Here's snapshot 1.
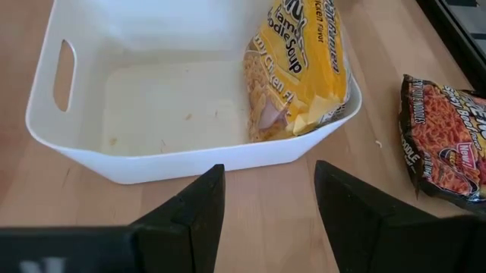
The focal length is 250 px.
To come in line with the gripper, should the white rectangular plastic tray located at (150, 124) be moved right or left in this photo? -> right
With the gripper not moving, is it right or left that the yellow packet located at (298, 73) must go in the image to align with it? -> left
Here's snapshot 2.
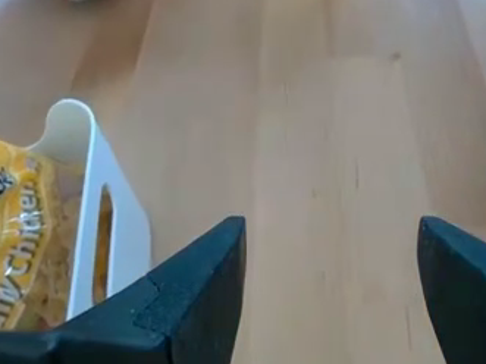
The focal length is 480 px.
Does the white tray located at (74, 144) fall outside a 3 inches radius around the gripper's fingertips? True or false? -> True
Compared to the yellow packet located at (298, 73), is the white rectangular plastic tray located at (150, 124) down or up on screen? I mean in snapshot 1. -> down
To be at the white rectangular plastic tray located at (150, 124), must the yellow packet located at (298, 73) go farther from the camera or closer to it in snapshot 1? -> farther
